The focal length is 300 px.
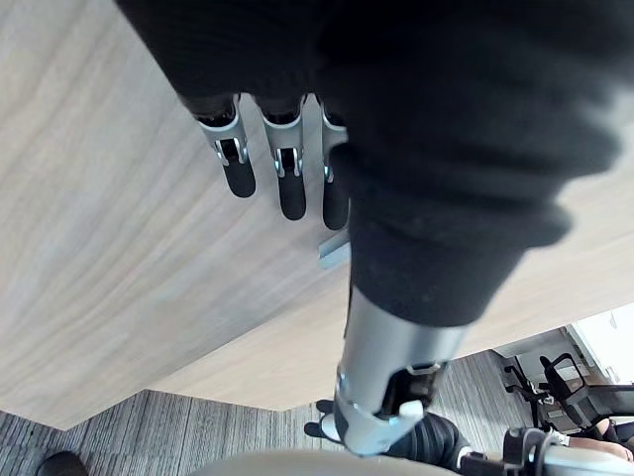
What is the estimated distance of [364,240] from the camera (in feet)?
0.213

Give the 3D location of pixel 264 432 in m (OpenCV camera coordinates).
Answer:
(-0.157, 0.473, 0.763)

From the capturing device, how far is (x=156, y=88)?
0.558ft

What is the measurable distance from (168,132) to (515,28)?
188 millimetres

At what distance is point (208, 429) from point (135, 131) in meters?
0.712

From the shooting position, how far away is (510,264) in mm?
62

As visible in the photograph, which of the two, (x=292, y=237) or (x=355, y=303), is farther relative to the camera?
(x=292, y=237)

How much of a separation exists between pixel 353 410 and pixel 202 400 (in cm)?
73.5

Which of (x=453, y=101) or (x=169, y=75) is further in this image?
(x=169, y=75)

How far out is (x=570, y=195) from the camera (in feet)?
0.839

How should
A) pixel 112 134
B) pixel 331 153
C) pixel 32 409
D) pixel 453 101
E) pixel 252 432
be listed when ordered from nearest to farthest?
pixel 453 101
pixel 331 153
pixel 112 134
pixel 32 409
pixel 252 432

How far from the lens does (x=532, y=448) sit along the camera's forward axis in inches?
8.92

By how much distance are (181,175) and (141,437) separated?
2.069 ft

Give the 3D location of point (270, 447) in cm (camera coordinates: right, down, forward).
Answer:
(-13.8, 50.7, 75.8)

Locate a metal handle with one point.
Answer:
(334, 253)

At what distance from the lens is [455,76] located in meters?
0.043

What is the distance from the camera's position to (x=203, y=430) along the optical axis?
0.672 meters

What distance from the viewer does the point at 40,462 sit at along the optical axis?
1.504ft
